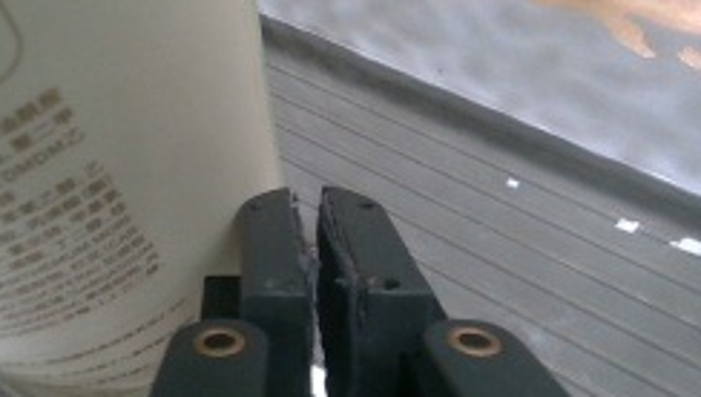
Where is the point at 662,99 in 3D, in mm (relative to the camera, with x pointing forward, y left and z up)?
(179, -81, 26)

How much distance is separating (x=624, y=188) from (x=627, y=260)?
23 mm

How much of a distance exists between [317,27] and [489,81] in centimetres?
6.3

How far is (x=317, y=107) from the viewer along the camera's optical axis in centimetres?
21.2

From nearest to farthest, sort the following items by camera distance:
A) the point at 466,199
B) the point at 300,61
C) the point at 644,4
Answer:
1. the point at 644,4
2. the point at 466,199
3. the point at 300,61

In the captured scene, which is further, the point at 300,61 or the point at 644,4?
the point at 300,61

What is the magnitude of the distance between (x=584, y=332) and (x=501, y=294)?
0.023m

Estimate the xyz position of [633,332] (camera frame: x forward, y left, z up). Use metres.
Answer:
(0.178, -0.073, -0.035)

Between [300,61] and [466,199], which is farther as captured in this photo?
[300,61]

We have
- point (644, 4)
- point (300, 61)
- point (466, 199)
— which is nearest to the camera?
point (644, 4)

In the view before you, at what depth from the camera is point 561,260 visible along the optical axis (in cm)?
18.7

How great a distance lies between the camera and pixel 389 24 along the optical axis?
20.6cm

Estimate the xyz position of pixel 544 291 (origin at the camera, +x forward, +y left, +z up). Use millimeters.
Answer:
(183, -52, -26)

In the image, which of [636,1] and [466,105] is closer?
[636,1]

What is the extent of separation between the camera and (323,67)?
220 mm

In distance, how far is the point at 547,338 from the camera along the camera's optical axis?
0.176 metres

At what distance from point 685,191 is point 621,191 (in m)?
0.017

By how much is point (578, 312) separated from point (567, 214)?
0.030 metres

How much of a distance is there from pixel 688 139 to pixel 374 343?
141mm

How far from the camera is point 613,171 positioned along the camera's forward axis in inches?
7.90

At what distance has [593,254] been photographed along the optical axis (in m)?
0.188

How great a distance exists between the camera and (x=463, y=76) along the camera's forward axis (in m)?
0.208

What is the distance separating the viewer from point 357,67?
22.0 cm
